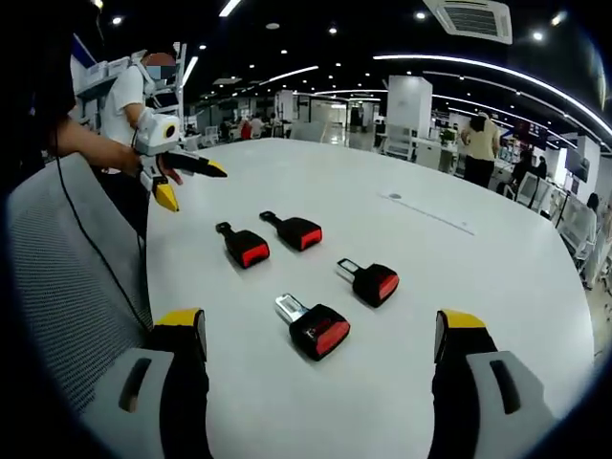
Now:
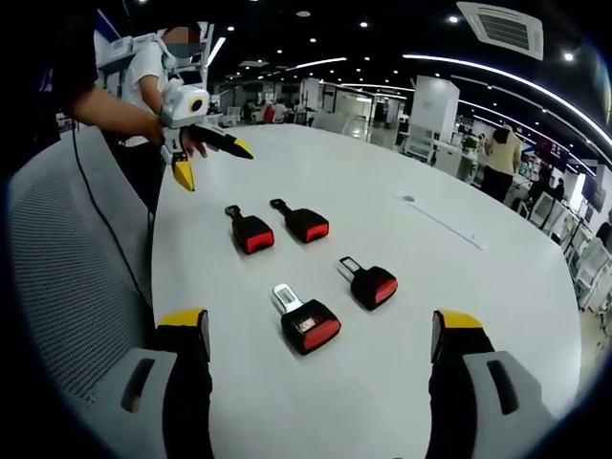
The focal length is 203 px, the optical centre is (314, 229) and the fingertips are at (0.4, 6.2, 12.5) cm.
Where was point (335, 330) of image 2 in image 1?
[345, 331]
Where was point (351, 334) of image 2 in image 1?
[360, 333]
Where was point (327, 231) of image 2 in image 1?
[321, 237]
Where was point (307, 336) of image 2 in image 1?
[319, 341]
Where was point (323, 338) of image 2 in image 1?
[335, 341]
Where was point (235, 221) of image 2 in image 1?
[228, 237]
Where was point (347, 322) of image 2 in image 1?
[355, 322]
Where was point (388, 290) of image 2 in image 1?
[390, 285]
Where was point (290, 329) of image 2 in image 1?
[300, 337]
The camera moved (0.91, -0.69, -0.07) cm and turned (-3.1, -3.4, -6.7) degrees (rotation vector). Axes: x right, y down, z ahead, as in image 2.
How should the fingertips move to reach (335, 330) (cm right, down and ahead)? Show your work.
In image 1: (345, 331)
Lens distortion: small
Without the rotation = (345, 331) rotated by (3.1, 3.4, 6.7) degrees = (345, 322)
Disparity in x = 345 - 335 = 10 px
Pixels from centre = 345 - 314 = 31 px
Depth = (focal length * move right - pixels from centre * move ahead) / disparity = (203 * 0.91 - 31 * (-0.07)) / 10 = (184.73 - (-2.17)) / 10 = 186.9 / 10 = 18.7 cm
Right of the camera ≈ 2.1 cm
Down from the camera ≈ 10.3 cm
From the fingertips = (right, down, depth) - fingertips = (2.1, 10.3, 18.7) - (0.4, 6.2, 12.5) = (1.7, 4.1, 6.2) cm
Would closing now pinch that exact spot? no
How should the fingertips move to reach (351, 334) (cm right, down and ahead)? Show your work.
In image 1: (360, 333)
Lens distortion: too large to triangulate
Estimated depth ≈ 20.8 cm
Right of the camera ≈ 4.3 cm
Down from the camera ≈ 12.1 cm
From the fingertips = (right, down, depth) - fingertips = (4.3, 12.1, 20.8) - (0.4, 6.2, 12.5) = (3.9, 5.9, 8.3) cm
Would closing now pinch that exact spot? no
